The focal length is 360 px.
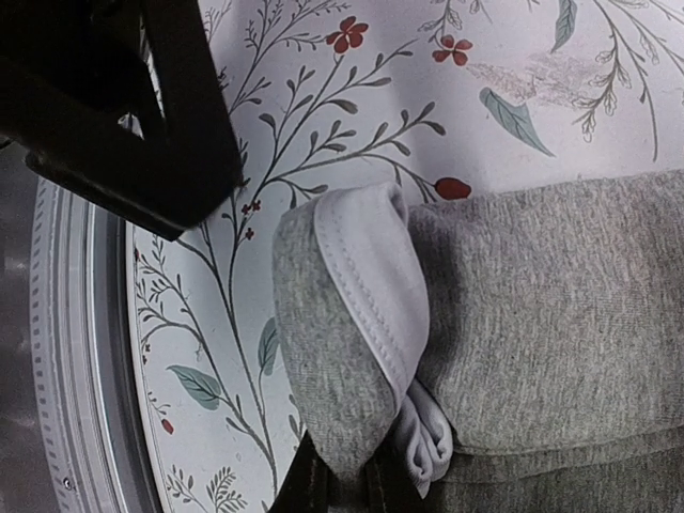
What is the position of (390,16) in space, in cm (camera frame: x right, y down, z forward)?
(1.9, -9.7, 12.6)

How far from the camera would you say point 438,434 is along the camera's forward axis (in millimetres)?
83

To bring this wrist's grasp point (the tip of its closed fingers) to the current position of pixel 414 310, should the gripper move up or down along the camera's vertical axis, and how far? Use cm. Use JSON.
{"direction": "up", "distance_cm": 4.0}

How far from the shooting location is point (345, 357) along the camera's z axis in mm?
73

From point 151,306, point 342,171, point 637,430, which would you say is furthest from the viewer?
point 151,306

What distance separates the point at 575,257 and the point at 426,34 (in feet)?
0.32

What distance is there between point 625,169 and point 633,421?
0.237 ft

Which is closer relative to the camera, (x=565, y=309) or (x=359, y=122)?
(x=565, y=309)

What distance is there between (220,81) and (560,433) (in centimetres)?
19.4

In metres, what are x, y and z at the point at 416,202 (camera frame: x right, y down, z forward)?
(0.023, -0.016, 0.112)

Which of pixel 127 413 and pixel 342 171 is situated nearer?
pixel 342 171

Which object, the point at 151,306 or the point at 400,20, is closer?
the point at 400,20

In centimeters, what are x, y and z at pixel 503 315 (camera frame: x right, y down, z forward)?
(4.0, 1.6, 8.5)

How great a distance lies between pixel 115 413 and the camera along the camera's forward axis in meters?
0.17

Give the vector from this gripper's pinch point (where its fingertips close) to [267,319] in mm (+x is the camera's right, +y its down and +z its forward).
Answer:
(-29, -29, 34)

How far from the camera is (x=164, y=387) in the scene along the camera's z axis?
0.15 m

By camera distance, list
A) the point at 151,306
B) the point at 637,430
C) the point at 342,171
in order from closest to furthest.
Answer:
1. the point at 637,430
2. the point at 342,171
3. the point at 151,306

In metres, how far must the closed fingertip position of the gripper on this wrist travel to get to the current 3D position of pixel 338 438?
0.03

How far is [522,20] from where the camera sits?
0.341 feet

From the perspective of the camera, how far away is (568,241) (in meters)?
0.08

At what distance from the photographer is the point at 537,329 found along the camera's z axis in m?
0.08

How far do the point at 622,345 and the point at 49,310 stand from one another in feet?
1.04

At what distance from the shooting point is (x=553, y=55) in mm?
98

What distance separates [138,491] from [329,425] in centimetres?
18.1

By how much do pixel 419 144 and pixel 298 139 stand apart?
0.155ft

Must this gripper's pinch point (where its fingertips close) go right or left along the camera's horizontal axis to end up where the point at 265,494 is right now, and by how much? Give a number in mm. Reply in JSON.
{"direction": "left", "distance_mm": 32}

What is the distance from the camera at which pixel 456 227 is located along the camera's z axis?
0.313 feet
